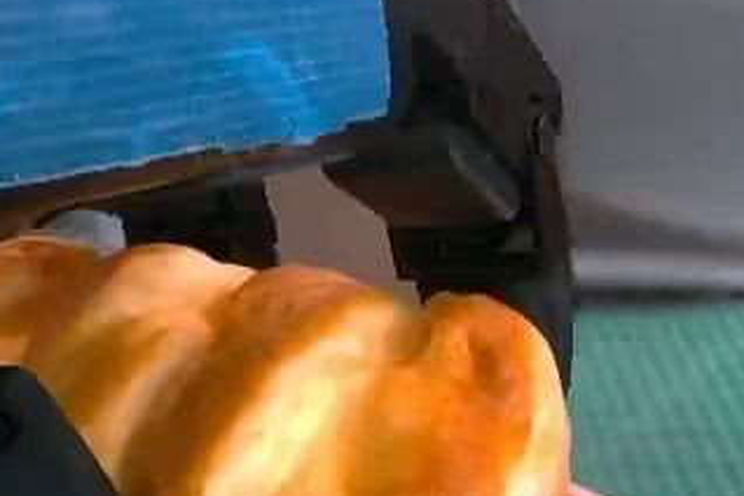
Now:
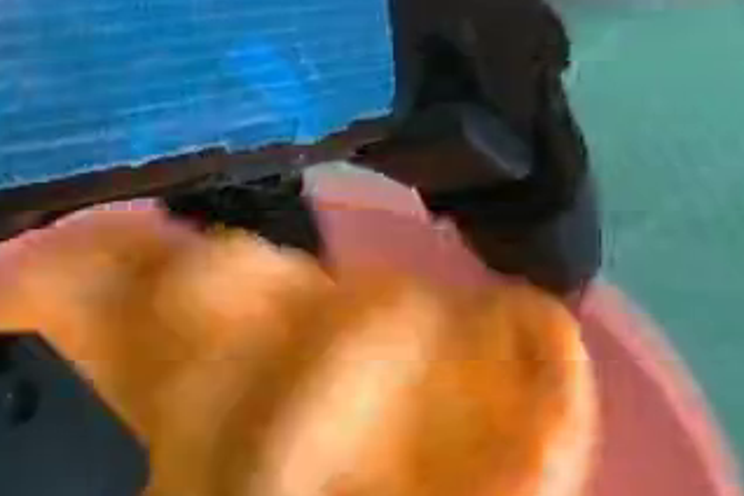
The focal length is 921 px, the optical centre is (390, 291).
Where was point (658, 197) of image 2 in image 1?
out of view
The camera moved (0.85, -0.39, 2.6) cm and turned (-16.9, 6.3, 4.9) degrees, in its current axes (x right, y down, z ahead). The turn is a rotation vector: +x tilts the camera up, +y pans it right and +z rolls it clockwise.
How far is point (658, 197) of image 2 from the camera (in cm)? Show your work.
In image 1: out of view, so can't triangulate
Depth ≈ 36.3 cm
